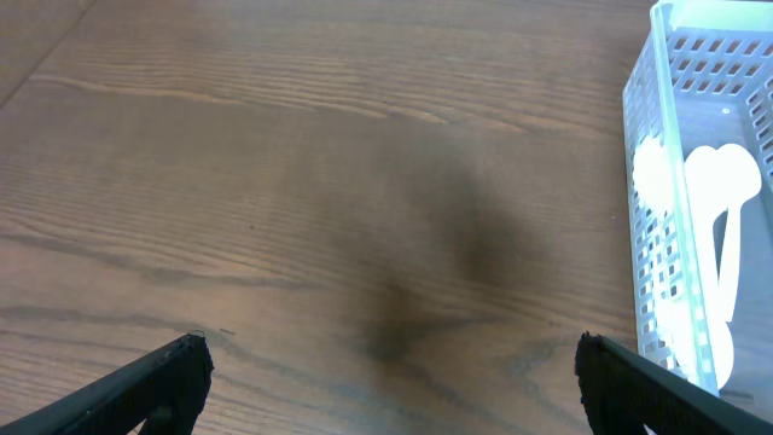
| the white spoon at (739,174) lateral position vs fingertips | 29.7 cm right. |
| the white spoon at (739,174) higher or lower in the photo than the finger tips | Higher. |
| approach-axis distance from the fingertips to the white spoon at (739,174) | 24.2 cm. |
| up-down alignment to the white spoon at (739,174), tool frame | 4.0 cm down. |
